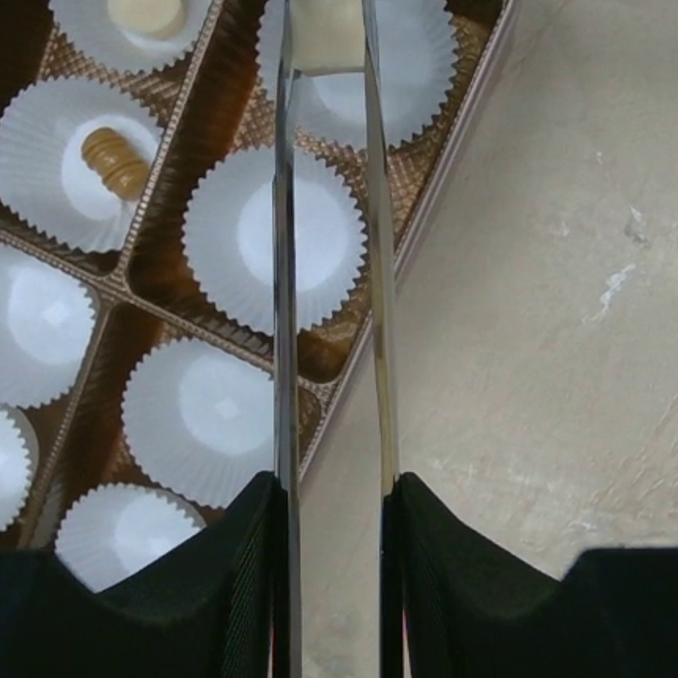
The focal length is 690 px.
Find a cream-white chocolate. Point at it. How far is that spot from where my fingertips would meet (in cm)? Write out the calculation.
Where the fingertips would meet: at (339, 480), depth ≈ 14.6 cm
Cream-white chocolate: at (332, 24), depth ≈ 16.8 cm
Forward = object depth − fingertip depth = 16.8 − 14.6 = 2.2 cm
Right of the fingertips ≈ -0.2 cm
Down from the fingertips ≈ -10.7 cm
Straight-line distance = √(forward² + right² + down²) = √(2.2² + (-0.2)² + (-10.7)²) = 10.9 cm
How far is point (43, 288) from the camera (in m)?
0.305
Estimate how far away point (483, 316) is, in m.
0.289
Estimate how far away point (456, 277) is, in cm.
28.9
